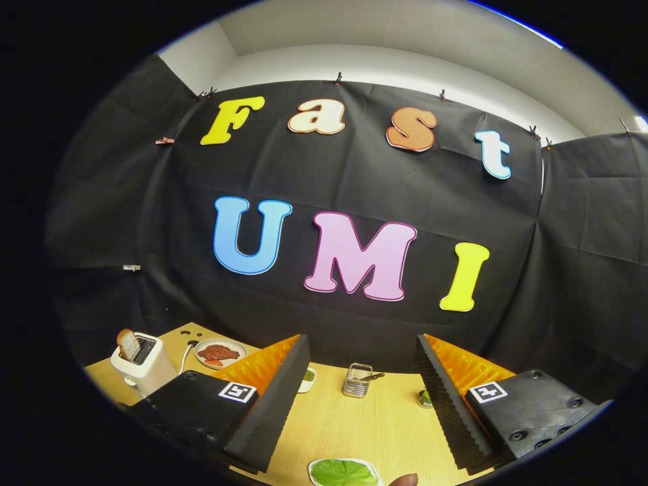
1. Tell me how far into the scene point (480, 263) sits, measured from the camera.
It's about 25.9 in away.
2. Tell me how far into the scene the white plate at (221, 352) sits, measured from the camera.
It's about 25.1 in away.
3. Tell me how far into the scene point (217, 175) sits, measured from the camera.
It's about 31.8 in away.
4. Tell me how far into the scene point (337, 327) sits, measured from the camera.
It's about 28.6 in away.
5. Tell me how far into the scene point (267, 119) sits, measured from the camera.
It's about 31.1 in away.
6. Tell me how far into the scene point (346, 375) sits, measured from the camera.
It's about 24.4 in away.
